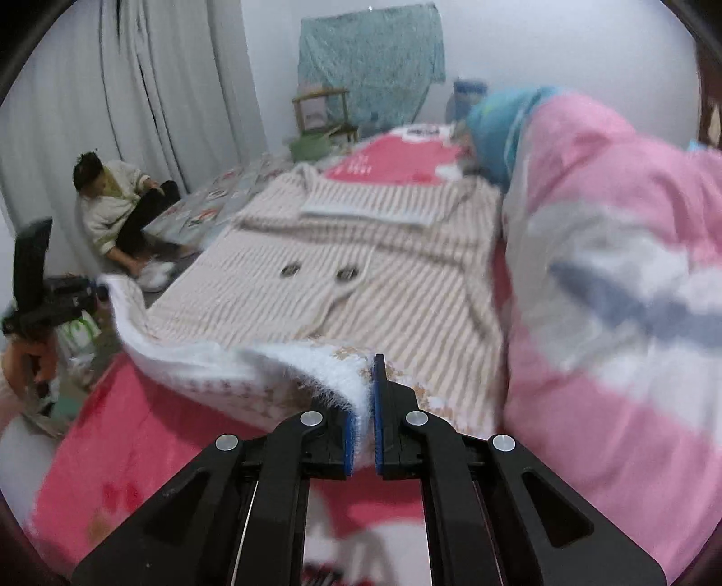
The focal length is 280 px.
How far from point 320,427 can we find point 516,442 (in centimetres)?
5.0

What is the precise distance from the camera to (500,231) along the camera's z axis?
0.956ft

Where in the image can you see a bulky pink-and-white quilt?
(608, 293)

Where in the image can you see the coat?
(383, 280)

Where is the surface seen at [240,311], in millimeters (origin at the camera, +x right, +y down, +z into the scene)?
(-140, 10, 284)

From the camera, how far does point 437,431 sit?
0.062m

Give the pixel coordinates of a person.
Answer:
[121, 203]

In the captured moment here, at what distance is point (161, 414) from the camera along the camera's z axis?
19.9cm

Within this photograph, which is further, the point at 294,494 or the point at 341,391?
the point at 341,391

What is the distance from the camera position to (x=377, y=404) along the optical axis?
7.6 centimetres

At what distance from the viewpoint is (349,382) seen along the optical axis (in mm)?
84

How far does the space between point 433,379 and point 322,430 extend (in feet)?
0.425

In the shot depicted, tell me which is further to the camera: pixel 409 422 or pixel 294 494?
pixel 409 422

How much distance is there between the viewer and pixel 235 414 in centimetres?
12.3

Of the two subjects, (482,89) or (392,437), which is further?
(482,89)

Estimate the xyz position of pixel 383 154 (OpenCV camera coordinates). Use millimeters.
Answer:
(43, -379, 633)

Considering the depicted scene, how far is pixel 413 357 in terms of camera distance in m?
0.196

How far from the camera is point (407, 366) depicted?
0.625ft

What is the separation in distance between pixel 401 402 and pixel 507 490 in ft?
0.135

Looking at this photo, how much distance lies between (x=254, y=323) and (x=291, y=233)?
162 mm
